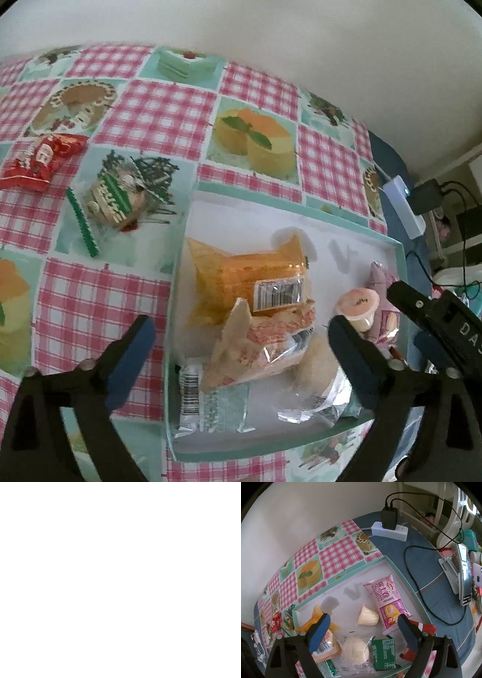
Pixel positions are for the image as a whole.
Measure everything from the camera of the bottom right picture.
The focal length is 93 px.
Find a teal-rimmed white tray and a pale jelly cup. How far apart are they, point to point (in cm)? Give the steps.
Teal-rimmed white tray: at (373, 563), depth ≈ 20.7 cm
Pale jelly cup: at (367, 615), depth ≈ 15.8 cm
Offset across the image ≈ 10.6 cm
Depth offset = 20.7 - 15.8 = 4.9 cm
Total distance = √(offset across the image² + depth offset²) = √(10.6² + 4.9²) = 11.7 cm
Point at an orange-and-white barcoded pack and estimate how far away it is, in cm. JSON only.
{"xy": [325, 646], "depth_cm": 14.5}
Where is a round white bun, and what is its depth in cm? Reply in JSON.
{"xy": [355, 649], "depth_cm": 13.7}
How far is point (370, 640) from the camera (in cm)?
16.6
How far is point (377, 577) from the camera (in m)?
0.215
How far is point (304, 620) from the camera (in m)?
0.216
